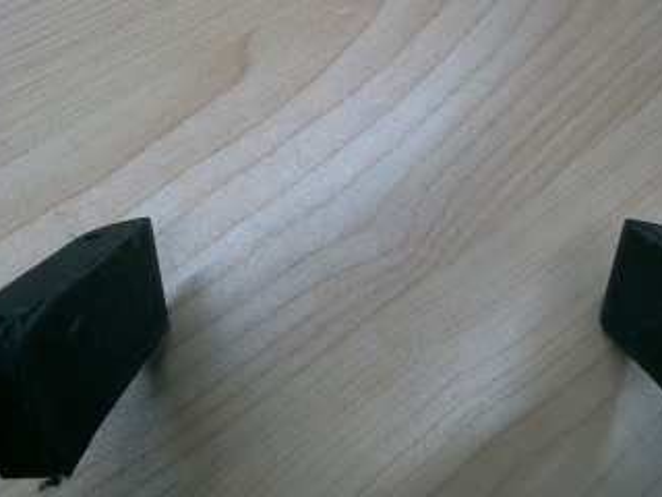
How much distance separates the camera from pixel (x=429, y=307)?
approximately 9.5 cm
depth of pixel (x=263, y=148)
approximately 11.2 cm
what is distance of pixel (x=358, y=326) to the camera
approximately 9.4 cm
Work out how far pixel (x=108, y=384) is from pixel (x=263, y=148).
approximately 6.4 cm
